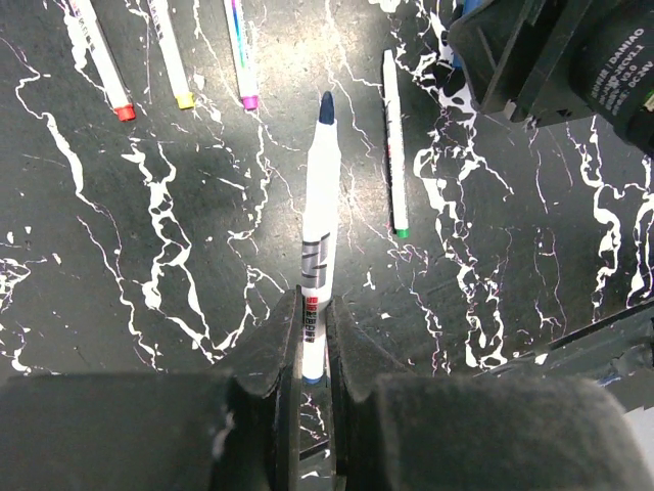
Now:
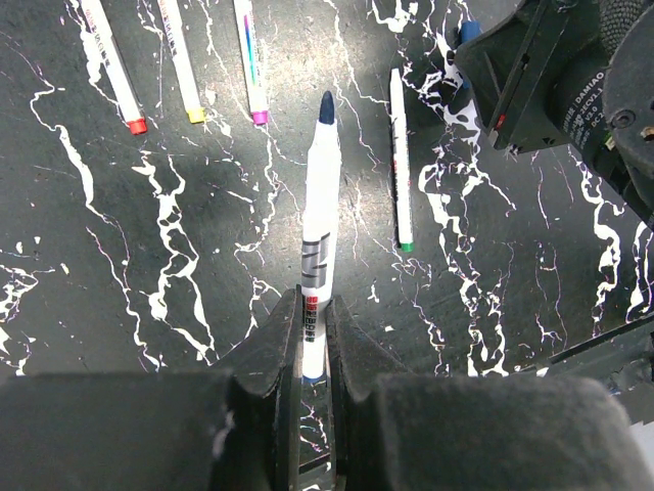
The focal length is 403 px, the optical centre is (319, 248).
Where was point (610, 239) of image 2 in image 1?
[610, 224]
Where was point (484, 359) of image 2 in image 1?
[483, 346]
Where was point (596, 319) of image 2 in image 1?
[596, 305]
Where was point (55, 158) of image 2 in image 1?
[43, 146]
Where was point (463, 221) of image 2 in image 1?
[459, 206]
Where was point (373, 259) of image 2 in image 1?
[368, 246]
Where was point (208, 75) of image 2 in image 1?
[197, 59]
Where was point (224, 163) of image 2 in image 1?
[215, 149]
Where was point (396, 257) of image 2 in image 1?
[392, 243]
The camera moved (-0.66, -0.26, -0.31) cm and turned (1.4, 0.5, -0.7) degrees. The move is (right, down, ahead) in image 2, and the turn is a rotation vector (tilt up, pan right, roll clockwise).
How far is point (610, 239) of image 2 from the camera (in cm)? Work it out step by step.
Match in image 1: (610, 224)
Lens distortion: small
With the camera's turn undone = (610, 224) rotated by (-1.4, -0.5, 0.7) degrees = (605, 237)
Parallax in x = 605 - 610 = -5 px, too small to triangulate
Depth ≈ 35.3 cm
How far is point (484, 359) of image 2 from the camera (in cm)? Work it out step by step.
Match in image 1: (483, 346)
Lens distortion: small
With the camera's turn undone = (483, 346) rotated by (-1.4, -0.5, 0.7) degrees = (479, 358)
Parallax in x = 479 - 484 = -5 px, too small to triangulate
Depth ≈ 35.9 cm
